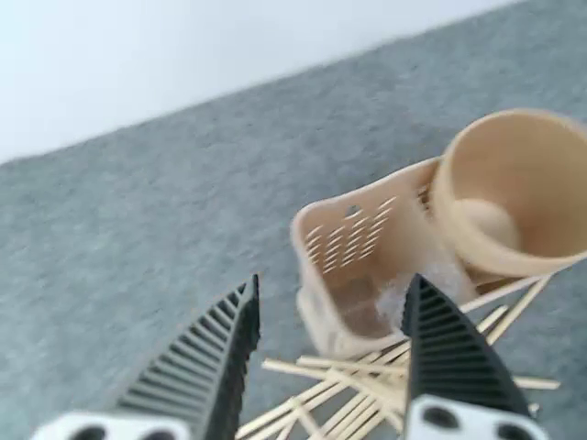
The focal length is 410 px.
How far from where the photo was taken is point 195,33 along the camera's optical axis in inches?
14.78

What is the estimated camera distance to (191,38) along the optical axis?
0.378 m

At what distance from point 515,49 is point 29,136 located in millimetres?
513

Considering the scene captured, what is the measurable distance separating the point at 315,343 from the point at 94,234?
221 millimetres

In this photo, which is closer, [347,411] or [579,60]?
[347,411]

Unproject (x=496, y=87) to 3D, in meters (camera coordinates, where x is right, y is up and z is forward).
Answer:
(0.215, 0.140, 0.437)

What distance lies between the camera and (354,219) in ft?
0.811

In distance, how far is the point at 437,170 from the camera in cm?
21.8

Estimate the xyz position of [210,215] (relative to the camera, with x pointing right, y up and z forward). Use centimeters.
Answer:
(-7.6, 0.5, 38.3)

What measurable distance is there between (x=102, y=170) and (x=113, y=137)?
3.8 centimetres

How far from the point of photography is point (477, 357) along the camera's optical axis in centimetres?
9.2

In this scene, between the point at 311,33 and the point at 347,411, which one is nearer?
the point at 347,411

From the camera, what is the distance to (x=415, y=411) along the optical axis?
0.246 ft

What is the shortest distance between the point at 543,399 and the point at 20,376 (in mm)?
406

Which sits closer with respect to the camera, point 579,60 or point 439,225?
point 439,225

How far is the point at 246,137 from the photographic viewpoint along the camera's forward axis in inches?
16.50

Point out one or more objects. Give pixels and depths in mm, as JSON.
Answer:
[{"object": "cups", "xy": [514, 187], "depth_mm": 243}, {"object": "basket", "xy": [362, 267], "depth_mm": 346}]

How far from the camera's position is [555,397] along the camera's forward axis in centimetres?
31.2
